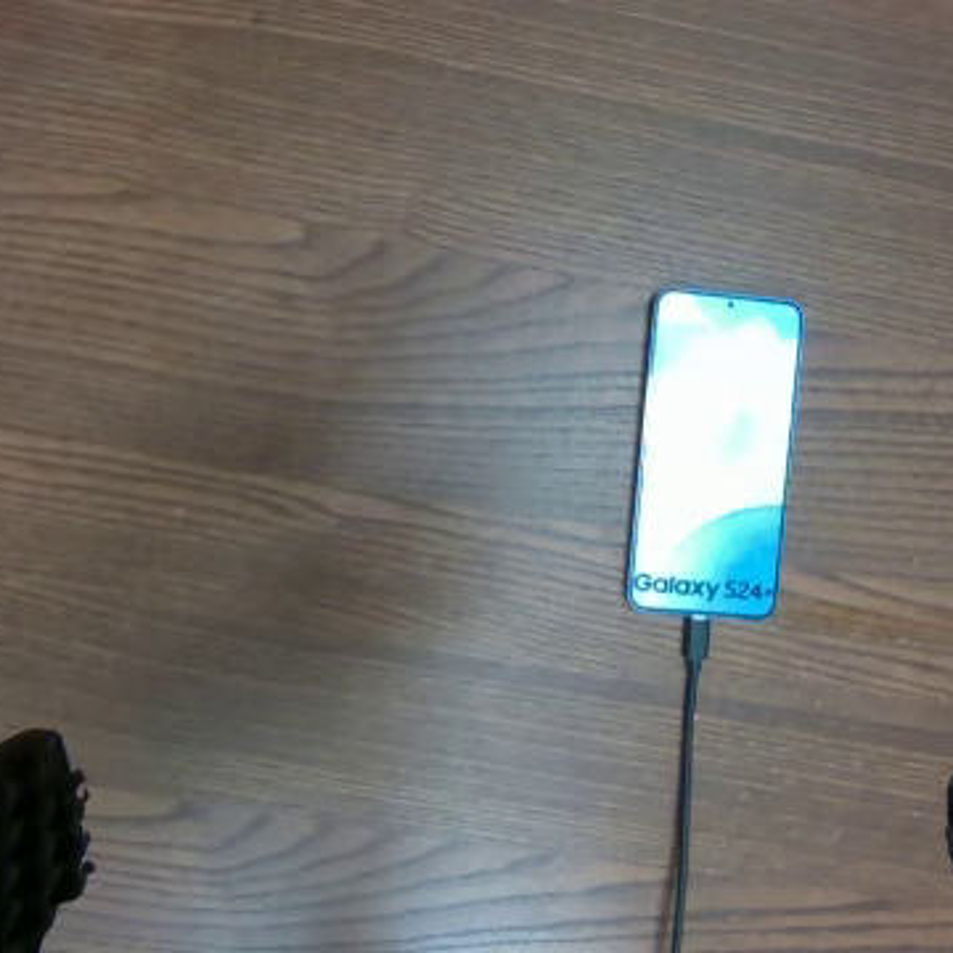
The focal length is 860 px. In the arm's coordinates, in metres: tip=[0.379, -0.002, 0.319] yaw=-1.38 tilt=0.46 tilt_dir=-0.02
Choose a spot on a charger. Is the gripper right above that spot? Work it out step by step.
Charger: at (686, 792)
Going straight down, the gripper lands at: (419, 545)
Offset right in the picture ~ 0.135 m
Offset up in the picture ~ -0.124 m
Picture right, in the arm's axes = (cos(yaw), sin(yaw)) = (cos(-1.38), sin(-1.38)) = (0.190, -0.982)
Picture up, in the arm's axes = (-sin(yaw), cos(yaw)) = (0.982, 0.190)
Move = offset right * picture right + offset up * picture up = 0.135 * (0.190, -0.982) + (-0.124) * (0.982, 0.190) = (-0.096, -0.156) m
Target = tip + move = (0.379, -0.002) + (-0.096, -0.156) = (0.283, -0.158) m
Length of the move = sqrt((-0.096)**2 + (-0.156)**2) = 0.183 m
Lined up (within 0.02 m)? 0.183 >= 0.02, so no
